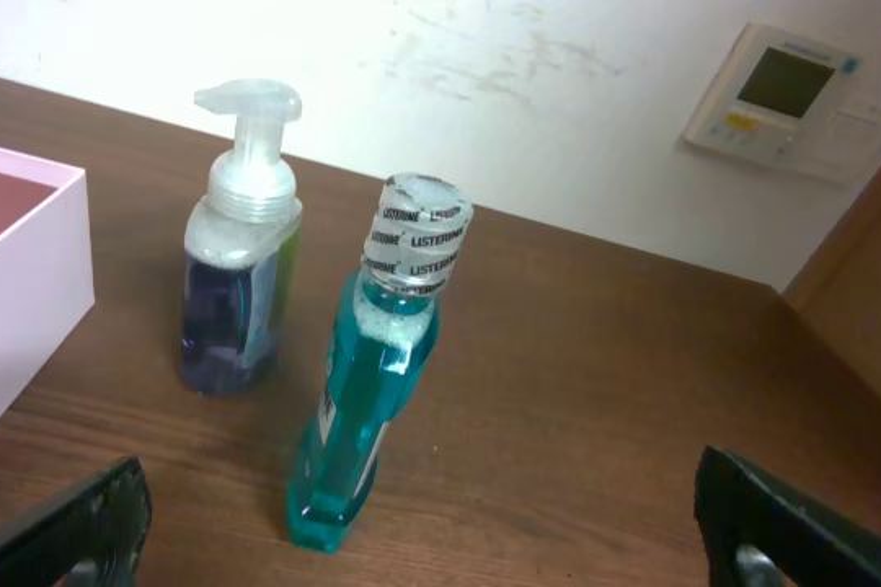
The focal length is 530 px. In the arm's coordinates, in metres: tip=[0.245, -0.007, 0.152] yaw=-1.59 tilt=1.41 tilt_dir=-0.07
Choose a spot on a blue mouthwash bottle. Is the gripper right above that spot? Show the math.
Blue mouthwash bottle: at (385, 323)
Where the gripper would land: below the picture
Offset right in the picture ≈ 0.002 m
Offset up in the picture ≈ 0.088 m
Picture right, in the arm's axes = (cos(yaw), sin(yaw)) = (cos(-1.59), sin(-1.59)) = (-0.019, -1.000)
Picture up, in the arm's axes = (-sin(yaw), cos(yaw)) = (1.000, -0.019)
Move = offset right · picture right + offset up · picture up = 0.002 · (-0.019, -1.000) + 0.088 · (1.000, -0.019) = (0.088, -0.004) m
Target = tip + move = (0.245, -0.007) + (0.088, -0.004) = (0.333, -0.011) m
Distance to move = √(0.088² + (-0.004)²) = 0.088 m
Lined up (within 0.02 m)? 0.088 ≥ 0.02, so no
